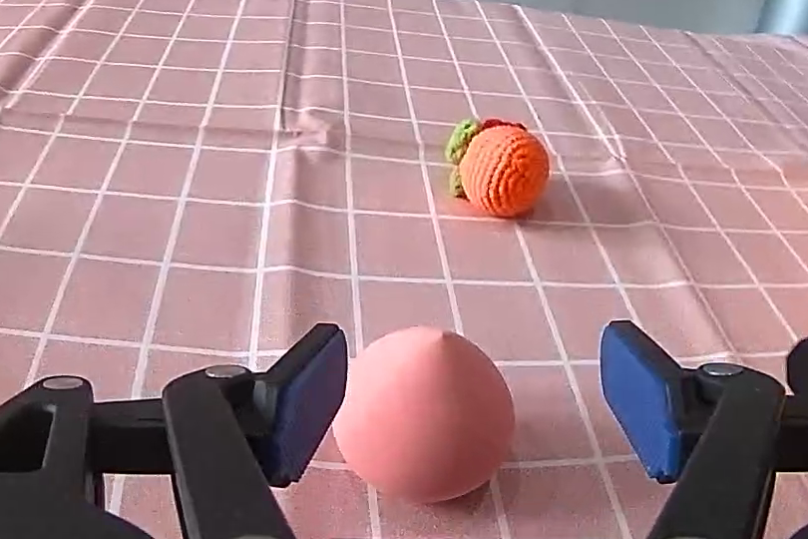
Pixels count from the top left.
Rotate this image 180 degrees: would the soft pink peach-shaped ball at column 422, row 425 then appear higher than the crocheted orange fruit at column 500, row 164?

Yes.

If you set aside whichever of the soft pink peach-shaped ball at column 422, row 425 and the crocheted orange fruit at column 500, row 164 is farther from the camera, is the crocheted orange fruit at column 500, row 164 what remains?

No.

